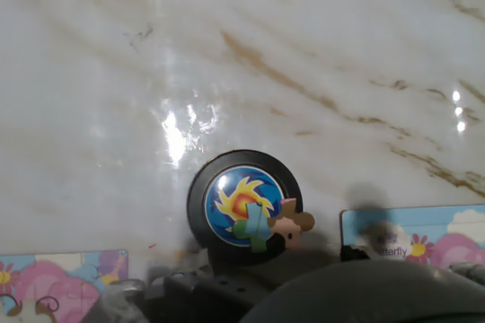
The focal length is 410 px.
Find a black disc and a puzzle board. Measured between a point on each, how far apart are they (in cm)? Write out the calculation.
Black disc: at (244, 183), depth ≈ 25.1 cm
Puzzle board: at (30, 287), depth ≈ 27.1 cm
Difference in the image plane ≈ 15.6 cm
Depth difference = 27.1 − 25.1 = 2.0 cm
Total distance = √(difference in the image plane² + depth difference²) = √(15.6² + 2.0²) = 15.7 cm
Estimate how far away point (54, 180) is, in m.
0.278
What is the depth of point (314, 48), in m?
0.289
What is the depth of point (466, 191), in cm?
28.7
